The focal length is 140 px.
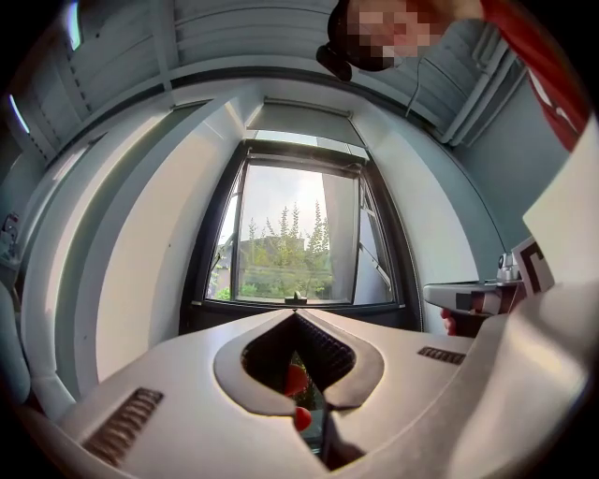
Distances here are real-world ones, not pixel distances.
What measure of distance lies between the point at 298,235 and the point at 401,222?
1.651 feet

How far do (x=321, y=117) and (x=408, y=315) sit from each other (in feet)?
4.372

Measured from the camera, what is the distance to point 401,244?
490 millimetres

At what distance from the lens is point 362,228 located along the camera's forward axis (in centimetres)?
76.5

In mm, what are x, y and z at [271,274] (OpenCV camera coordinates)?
(-138, 186, 741)

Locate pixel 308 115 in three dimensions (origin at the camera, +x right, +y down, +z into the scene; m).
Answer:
(0.081, -0.938, 0.858)

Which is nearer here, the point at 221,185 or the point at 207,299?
the point at 207,299

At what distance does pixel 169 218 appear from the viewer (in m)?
0.247

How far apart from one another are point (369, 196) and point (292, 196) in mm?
412

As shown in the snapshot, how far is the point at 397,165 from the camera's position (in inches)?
21.24

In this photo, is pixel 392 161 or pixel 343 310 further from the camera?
pixel 392 161

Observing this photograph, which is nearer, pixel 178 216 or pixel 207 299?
pixel 178 216

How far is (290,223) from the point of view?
764 mm

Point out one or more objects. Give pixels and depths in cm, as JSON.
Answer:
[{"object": "pale roller housing", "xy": [304, 117], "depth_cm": 83.1}, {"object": "small black handle", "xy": [297, 298], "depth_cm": 71.4}]

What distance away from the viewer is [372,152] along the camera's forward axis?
73.1cm

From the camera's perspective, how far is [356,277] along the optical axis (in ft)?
2.503

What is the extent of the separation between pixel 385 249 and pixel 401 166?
1.279 ft

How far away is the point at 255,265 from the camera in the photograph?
73.0 cm
